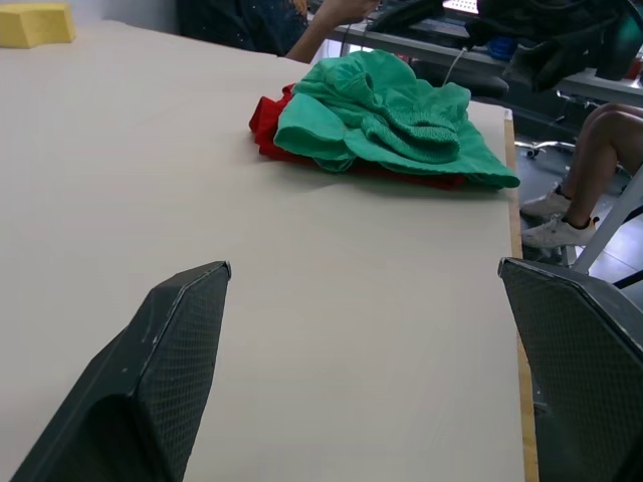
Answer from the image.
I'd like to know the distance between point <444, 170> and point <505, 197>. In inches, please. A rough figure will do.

I'd say 3 in.

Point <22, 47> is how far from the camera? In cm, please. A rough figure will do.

Its depth is about 63 cm.

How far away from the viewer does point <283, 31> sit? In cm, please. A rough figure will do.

Somewhere near 95 cm.

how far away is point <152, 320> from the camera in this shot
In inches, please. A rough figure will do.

Point <152, 320> sits about 3 in away.

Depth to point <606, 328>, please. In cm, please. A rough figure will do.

Depth: 6 cm.

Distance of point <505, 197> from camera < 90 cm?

yes

